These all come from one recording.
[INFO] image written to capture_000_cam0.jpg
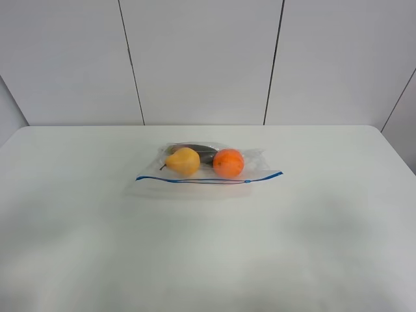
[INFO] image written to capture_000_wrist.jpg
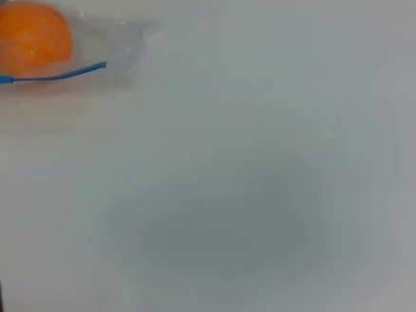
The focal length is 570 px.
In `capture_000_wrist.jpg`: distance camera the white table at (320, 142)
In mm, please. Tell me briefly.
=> Estimated at 512 mm.
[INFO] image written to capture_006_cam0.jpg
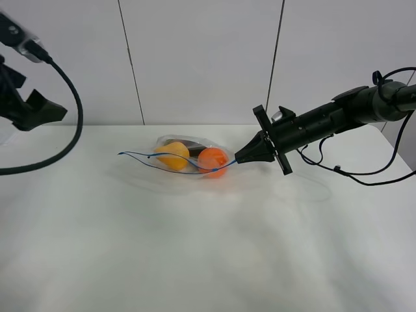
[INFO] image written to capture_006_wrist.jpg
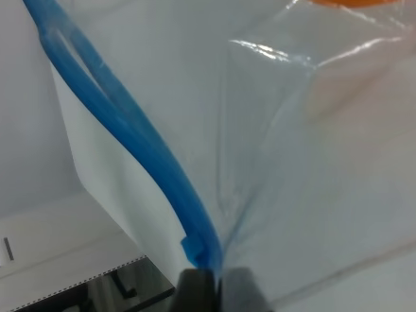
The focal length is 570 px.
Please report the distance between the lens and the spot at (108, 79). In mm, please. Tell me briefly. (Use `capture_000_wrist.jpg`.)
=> The camera is 559 mm from the spot at (108, 79).
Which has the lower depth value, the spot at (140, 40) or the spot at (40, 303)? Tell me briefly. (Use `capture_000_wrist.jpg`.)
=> The spot at (40, 303).
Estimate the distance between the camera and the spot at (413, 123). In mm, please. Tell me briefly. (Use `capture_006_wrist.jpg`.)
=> Depth: 239 mm.
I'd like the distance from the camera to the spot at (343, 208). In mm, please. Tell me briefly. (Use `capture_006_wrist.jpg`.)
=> The depth is 288 mm.
